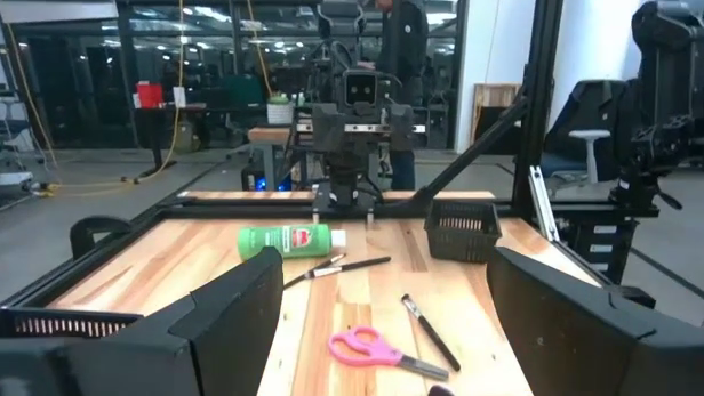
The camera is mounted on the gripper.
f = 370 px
<question>Estimate the distance between the camera and pixel [220, 75]. Give it in millimeters.</question>
<answer>3728 millimetres</answer>
<question>From the camera's point of view, is pixel [181, 242] or pixel [693, 223] farther away?</question>
<answer>Pixel [693, 223]</answer>
<question>Which one is closer to the lens, pixel [357, 113] or pixel [111, 384], in this image?</question>
<answer>Pixel [111, 384]</answer>
<question>Say the depth of pixel [301, 120]. Give it in millimeters.</question>
<answer>490 millimetres</answer>
<question>Where along the depth axis is pixel [518, 62], counting from the camera (millimeters)?</question>
<answer>3637 millimetres</answer>
